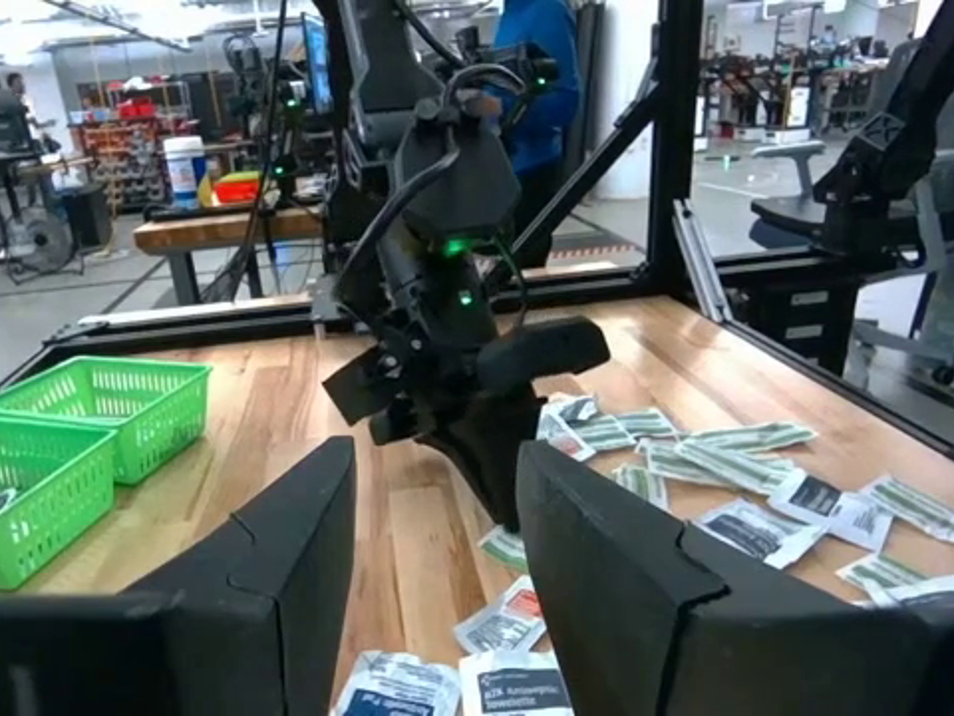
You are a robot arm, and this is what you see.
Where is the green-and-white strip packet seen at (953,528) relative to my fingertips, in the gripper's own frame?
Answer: right by 29.9 centimeters / down by 14.8 centimeters / forward by 20.4 centimeters
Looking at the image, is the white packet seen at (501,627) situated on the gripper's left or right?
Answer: right
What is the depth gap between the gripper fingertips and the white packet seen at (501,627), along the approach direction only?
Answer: ~15.7 centimeters
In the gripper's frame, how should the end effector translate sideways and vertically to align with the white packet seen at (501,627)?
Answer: right by 4.5 centimeters / down by 17.4 centimeters
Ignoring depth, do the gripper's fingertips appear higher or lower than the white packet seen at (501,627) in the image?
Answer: higher
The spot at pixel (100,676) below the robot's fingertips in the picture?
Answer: yes
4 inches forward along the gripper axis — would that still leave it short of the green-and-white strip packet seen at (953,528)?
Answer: yes
